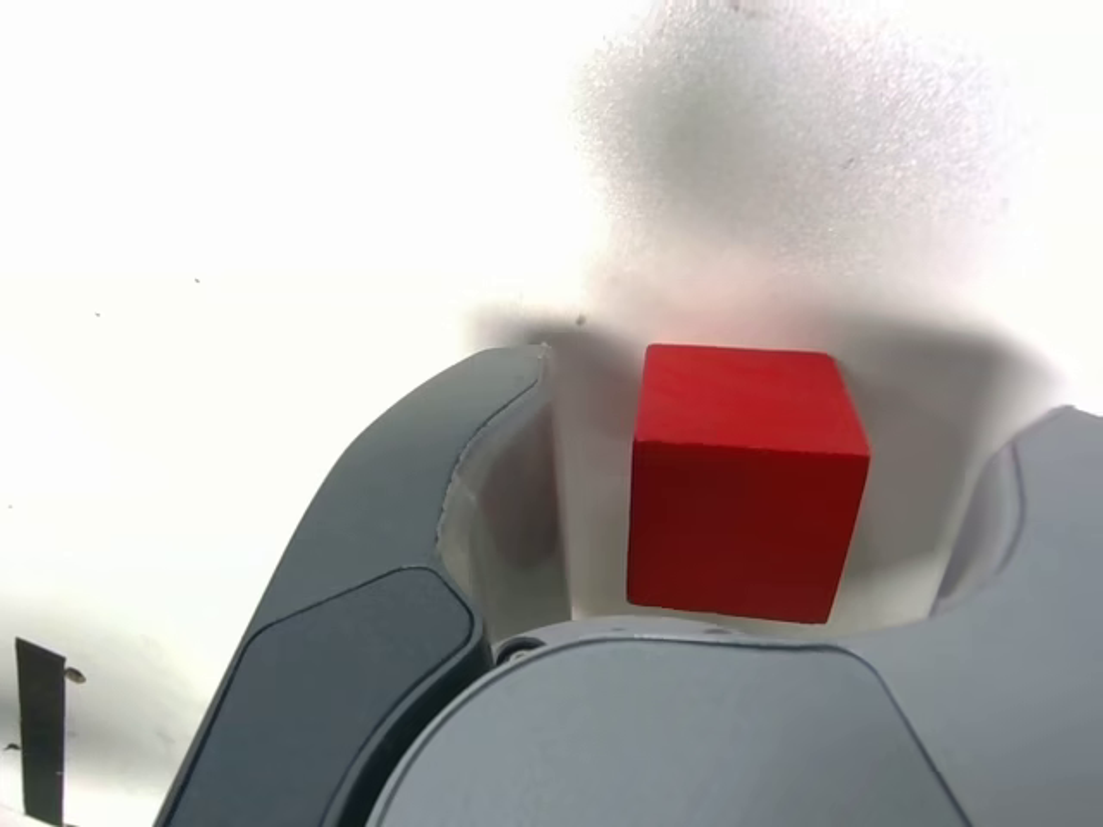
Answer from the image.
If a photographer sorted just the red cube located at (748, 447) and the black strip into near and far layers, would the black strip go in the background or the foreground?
the background
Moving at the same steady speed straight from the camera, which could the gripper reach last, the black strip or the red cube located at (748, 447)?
the black strip
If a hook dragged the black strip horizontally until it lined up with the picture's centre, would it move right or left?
right
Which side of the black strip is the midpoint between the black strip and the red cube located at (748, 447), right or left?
right
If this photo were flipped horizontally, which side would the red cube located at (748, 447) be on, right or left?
left
